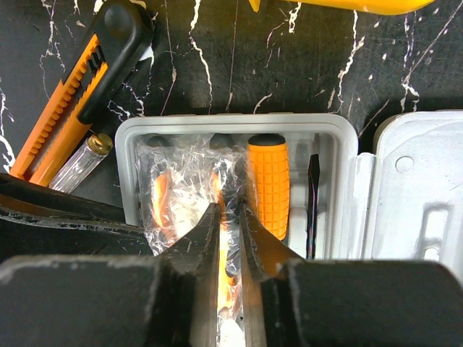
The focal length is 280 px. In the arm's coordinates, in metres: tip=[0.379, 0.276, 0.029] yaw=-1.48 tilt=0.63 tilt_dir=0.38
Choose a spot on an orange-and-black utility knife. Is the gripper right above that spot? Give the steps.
Orange-and-black utility knife: at (116, 40)
Going straight down, the gripper lands at: (231, 213)
Gap right in the picture ≈ -0.057 m
Gap up in the picture ≈ 0.088 m
Picture right, in the arm's axes = (cos(yaw), sin(yaw)) = (cos(-1.48), sin(-1.48)) = (0.091, -0.996)
Picture up, in the arm's axes = (-sin(yaw), cos(yaw)) = (0.996, 0.091)
Move = gap right * picture right + gap up * picture up = -0.057 * (0.091, -0.996) + 0.088 * (0.996, 0.091) = (0.082, 0.065) m
Target = tip + move = (0.379, 0.276) + (0.082, 0.065) = (0.461, 0.341) m
Length of the move = sqrt(0.082^2 + 0.065^2) = 0.105 m
Lined up (within 0.02 m)? 0.105 >= 0.02, so no
